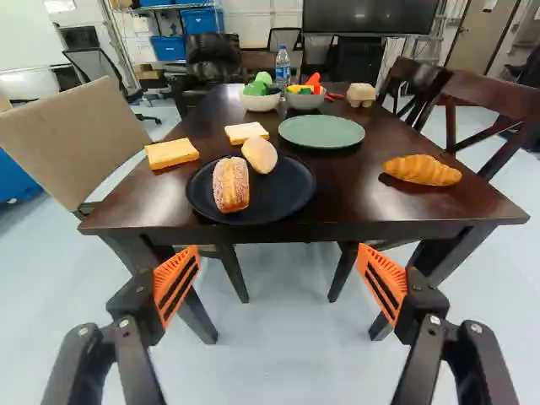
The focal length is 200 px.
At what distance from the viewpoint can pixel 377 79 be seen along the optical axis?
319.2cm

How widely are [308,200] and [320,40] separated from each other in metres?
3.974

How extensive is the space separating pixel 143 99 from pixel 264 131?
13.647 ft

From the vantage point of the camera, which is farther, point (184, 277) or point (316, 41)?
point (316, 41)

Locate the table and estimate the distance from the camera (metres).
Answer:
[363,201], 0.349 metres

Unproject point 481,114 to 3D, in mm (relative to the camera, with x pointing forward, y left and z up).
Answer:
(3036, -3178, 1485)

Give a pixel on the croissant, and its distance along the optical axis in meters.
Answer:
(422,170), 0.373 meters

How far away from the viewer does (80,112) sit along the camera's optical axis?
59.9 cm

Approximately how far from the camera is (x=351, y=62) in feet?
9.684

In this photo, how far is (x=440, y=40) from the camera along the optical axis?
3.432 meters

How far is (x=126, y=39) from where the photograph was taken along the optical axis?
282.4cm

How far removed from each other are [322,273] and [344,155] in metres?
0.685

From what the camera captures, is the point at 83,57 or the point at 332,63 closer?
the point at 83,57

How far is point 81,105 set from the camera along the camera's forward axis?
604 millimetres

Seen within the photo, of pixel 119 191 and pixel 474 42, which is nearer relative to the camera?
pixel 119 191

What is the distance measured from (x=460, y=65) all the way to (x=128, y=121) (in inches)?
212.35

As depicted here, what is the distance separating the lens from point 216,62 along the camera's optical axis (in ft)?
8.659

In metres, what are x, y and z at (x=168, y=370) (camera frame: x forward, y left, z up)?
(0.686, 0.380, -0.561)

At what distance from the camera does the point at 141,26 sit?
2707mm
